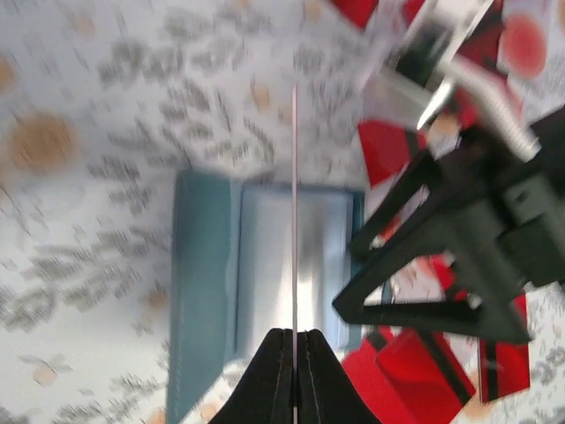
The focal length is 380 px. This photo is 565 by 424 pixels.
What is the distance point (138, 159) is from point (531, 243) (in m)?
0.186

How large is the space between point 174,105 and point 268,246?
3.75 inches

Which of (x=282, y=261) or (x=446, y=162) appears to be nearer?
(x=446, y=162)

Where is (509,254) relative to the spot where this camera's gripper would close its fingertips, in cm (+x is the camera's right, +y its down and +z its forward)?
(7.9, -1.9, 4.2)

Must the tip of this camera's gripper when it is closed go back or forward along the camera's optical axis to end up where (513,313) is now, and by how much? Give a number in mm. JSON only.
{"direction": "forward", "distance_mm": 46}

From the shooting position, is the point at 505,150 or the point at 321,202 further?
the point at 321,202

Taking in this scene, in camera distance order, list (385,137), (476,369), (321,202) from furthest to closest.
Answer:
(476,369)
(385,137)
(321,202)

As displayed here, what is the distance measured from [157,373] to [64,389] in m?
0.045

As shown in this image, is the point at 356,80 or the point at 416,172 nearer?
the point at 416,172

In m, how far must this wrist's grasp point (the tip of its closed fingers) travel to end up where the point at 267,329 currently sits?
0.131

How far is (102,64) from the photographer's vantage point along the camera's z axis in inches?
7.91

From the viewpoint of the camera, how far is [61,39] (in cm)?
19.4

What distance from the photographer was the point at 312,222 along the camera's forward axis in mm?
237

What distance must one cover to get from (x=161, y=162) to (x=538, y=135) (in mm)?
180

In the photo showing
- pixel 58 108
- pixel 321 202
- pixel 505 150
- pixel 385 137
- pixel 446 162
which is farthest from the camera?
pixel 385 137

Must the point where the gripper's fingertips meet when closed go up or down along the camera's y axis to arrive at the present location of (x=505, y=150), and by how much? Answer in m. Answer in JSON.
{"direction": "up", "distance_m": 0.058}

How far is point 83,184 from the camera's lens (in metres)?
0.198

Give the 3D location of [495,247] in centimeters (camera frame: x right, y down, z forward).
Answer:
(7.6, 1.3, 13.4)

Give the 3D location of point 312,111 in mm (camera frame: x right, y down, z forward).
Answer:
(19, -63, 242)

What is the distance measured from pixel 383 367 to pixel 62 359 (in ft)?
0.637

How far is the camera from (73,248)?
0.644 feet

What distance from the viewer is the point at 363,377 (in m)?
0.253

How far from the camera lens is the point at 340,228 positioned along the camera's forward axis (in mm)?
242

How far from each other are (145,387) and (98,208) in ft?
0.327

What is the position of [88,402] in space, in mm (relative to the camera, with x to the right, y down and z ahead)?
(-100, 99, 198)

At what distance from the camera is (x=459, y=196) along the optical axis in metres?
0.135

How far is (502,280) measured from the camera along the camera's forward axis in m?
0.137
